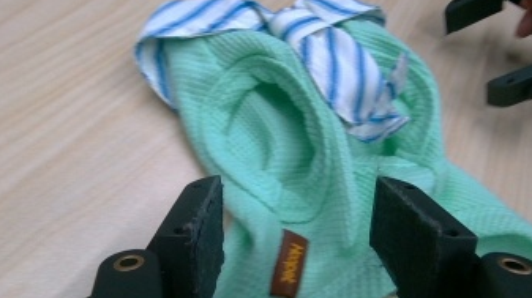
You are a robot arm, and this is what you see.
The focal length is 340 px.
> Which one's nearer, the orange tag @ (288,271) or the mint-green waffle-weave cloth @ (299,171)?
The orange tag, by the look of it.
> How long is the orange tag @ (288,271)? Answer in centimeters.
I'd guess 2.5 centimeters.
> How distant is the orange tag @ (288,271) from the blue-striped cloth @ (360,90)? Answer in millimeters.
Close to 87 millimeters.
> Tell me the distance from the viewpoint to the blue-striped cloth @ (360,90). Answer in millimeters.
Around 156 millimeters.
